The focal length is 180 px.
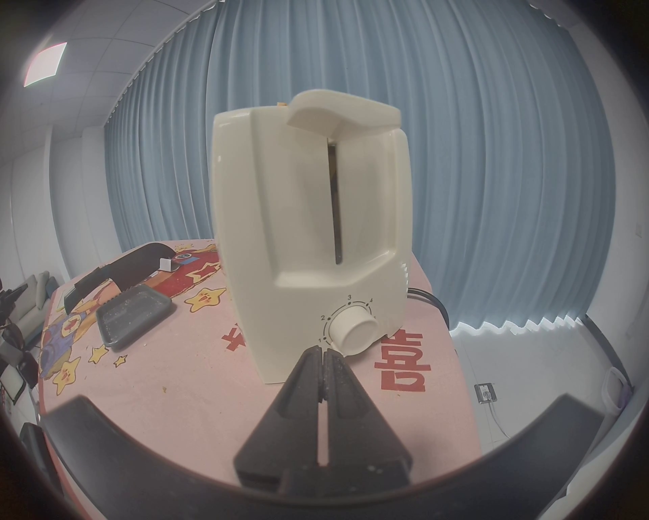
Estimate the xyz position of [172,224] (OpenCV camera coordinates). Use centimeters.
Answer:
(-140.6, -32.8, 130.1)

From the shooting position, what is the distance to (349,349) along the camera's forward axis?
0.331 feet

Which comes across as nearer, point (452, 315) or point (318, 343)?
point (318, 343)

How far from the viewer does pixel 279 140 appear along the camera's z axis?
64 mm

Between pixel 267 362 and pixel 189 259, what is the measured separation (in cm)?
40.8

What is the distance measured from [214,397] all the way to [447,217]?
1032 millimetres

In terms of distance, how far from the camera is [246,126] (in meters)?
0.058

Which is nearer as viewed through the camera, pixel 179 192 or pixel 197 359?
pixel 197 359

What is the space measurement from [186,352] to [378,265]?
0.189m

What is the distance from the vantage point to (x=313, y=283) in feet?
0.296

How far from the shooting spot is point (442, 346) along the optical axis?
0.126 metres

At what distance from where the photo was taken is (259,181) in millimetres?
67

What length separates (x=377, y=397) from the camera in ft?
0.315

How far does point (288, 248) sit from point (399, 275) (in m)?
0.081

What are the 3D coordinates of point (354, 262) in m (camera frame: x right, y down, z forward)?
(0.017, 0.002, 0.101)

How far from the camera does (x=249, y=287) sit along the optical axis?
81 millimetres

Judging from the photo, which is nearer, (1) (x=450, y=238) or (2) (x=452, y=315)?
(1) (x=450, y=238)
